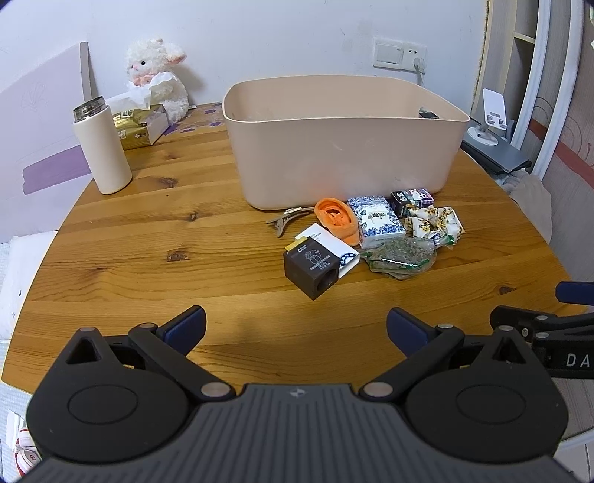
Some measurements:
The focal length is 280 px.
Along a one-metre shelf, which could you line up fewer of, end to end: the beige bin at (308, 138) or the bottle at (93, 126)? -> the beige bin
For someone facing the lens head-on, which arm, left or right, would have to reach across their body to touch the gold-wrapped tissue box at (139, 128)? -> left
